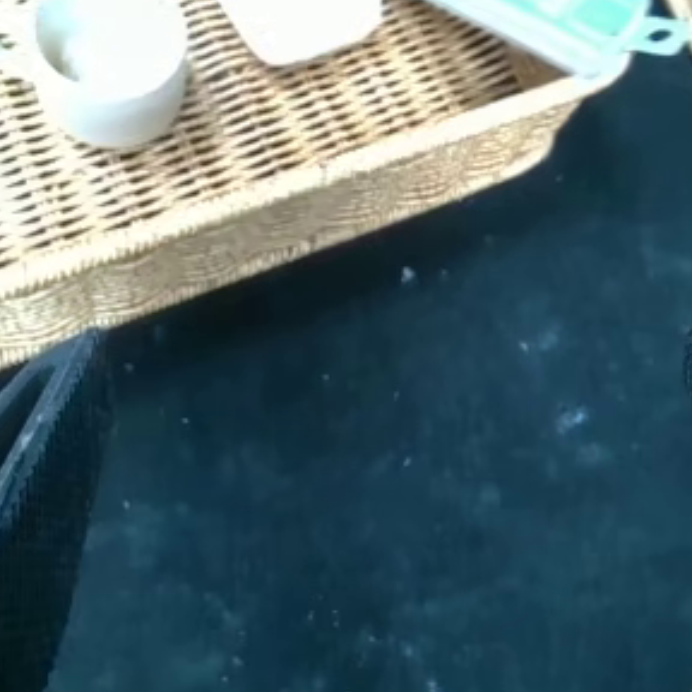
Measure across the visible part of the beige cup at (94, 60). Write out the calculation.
Real size ≈ 5.6 cm
Opposite edges: (35, 88), (183, 20)
Size in pixels = √((183 - 35)² + (88 - 20)²) = 163 px
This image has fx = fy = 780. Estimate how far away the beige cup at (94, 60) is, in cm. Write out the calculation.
Distance from the camera = focal length · real size / size in pixels = 780 · 5.6 / 163 = 26.8 cm
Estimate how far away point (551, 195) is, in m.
0.342
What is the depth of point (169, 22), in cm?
27.1
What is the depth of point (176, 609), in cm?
26.6
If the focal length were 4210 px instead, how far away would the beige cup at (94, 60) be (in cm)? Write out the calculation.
Distance from the camera = focal length · real size / size in pixels = 4210 · 5.6 / 163 = 144.6 cm
